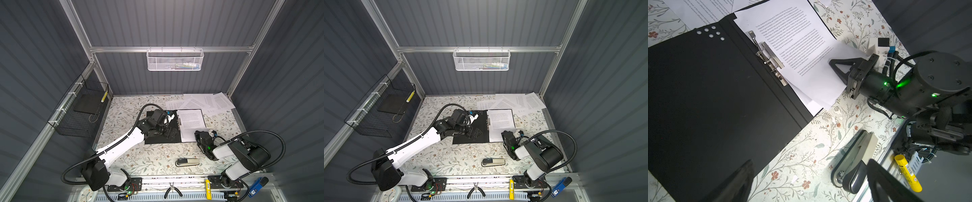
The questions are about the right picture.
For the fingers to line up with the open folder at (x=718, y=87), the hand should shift 0.190 meters to the left.
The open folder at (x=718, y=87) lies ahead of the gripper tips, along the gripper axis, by 0.165 meters.
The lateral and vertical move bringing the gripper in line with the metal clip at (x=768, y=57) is 0.099 meters to the left and 0.051 meters up.
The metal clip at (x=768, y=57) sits 0.282 meters from the camera.
